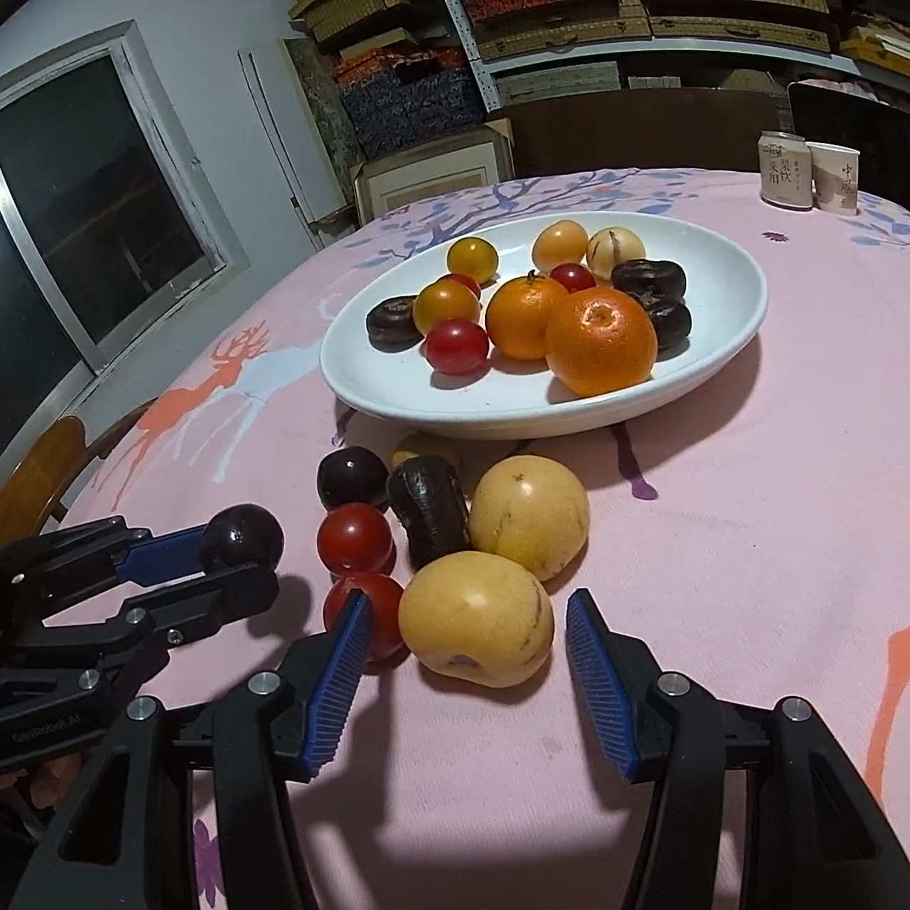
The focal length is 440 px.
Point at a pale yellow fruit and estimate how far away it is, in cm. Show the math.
Pixel: (474, 614)
Edges: (402, 597), (552, 637)
Apparent size = √((552 − 402)² + (637 − 597)²) = 155 px
Physical size ≈ 4.1 cm
Depth = focal length × physical size ÷ apparent size = 440 × 4.1 ÷ 155 = 11.6 cm
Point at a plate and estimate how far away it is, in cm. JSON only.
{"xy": [717, 308], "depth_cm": 19.6}
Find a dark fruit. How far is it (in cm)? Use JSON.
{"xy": [351, 476], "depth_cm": 17.8}
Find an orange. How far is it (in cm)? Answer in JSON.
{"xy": [602, 337], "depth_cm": 15.5}
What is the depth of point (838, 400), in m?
0.151
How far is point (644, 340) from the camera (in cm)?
15.5
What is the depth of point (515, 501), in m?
0.128
